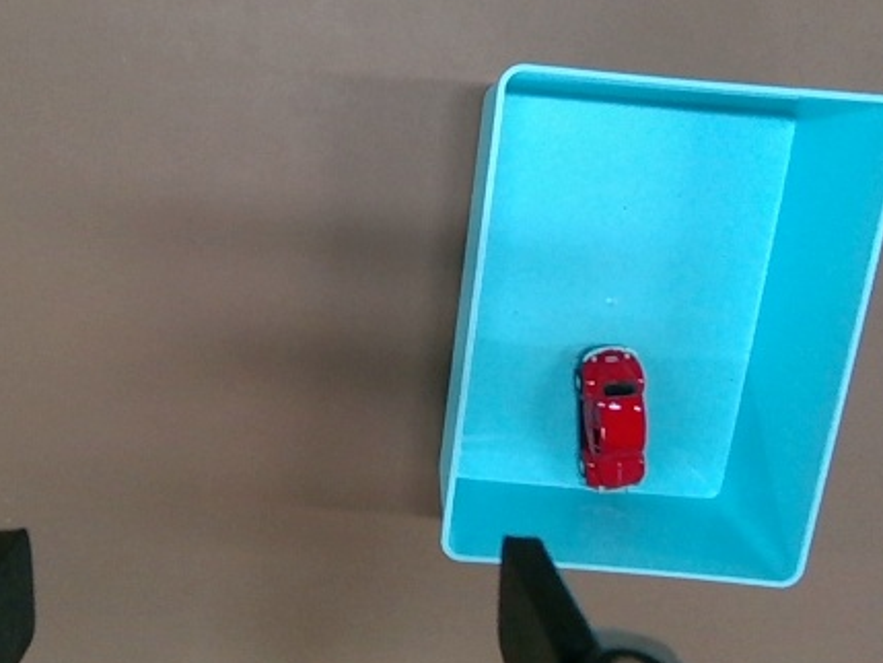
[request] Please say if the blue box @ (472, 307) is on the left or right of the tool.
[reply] right
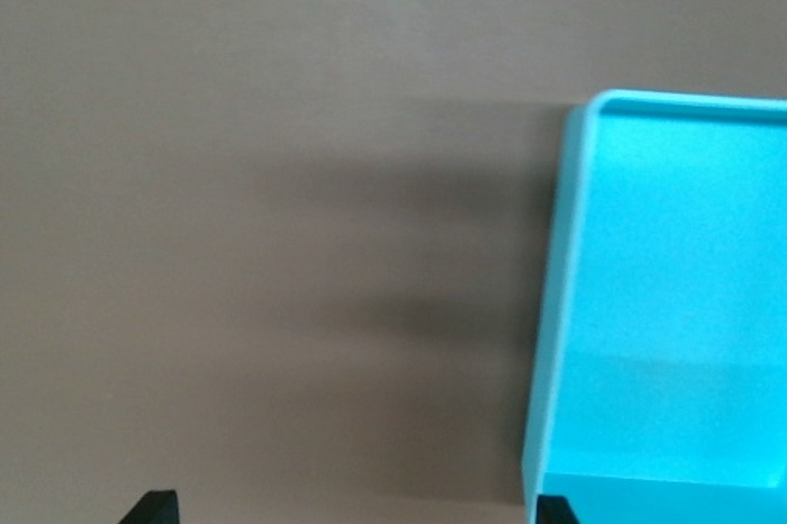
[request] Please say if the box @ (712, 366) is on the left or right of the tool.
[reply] right
